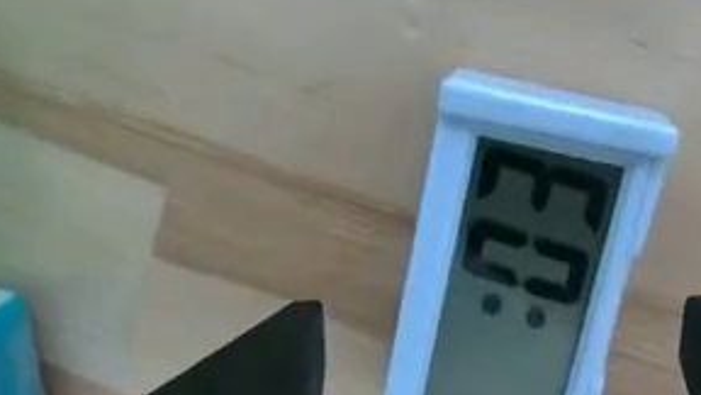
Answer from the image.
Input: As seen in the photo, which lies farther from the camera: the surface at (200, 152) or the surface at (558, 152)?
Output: surface at (200, 152)
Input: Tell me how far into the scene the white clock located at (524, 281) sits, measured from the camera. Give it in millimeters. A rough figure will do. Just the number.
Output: 121
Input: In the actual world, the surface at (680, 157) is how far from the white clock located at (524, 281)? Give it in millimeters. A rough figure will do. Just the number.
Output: 32
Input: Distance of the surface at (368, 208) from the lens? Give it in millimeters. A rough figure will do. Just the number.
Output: 137
